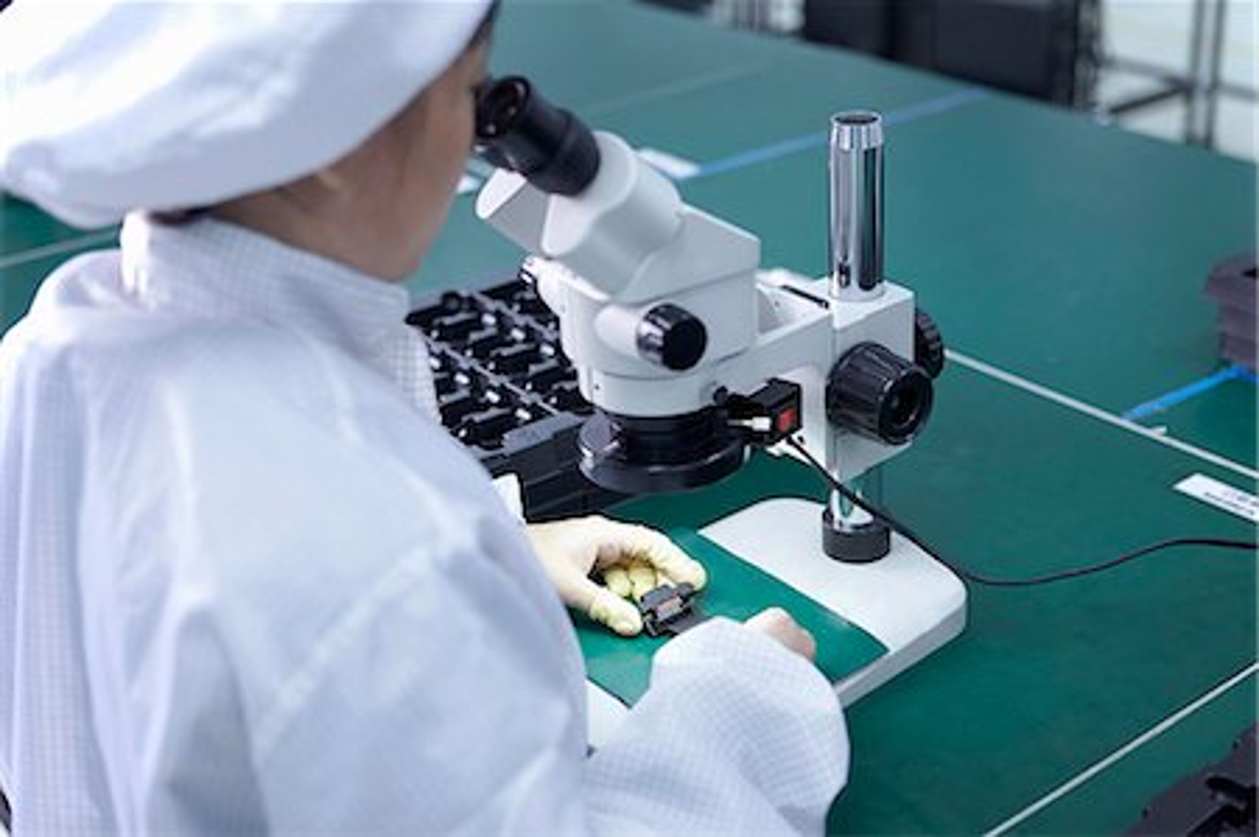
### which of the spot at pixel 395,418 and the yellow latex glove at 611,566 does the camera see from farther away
The yellow latex glove at 611,566.

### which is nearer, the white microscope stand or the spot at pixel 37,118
The spot at pixel 37,118.

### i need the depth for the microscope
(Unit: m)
1.54 m.

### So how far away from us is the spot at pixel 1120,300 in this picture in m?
2.16 m.

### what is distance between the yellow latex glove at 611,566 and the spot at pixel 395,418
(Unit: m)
0.43 m.

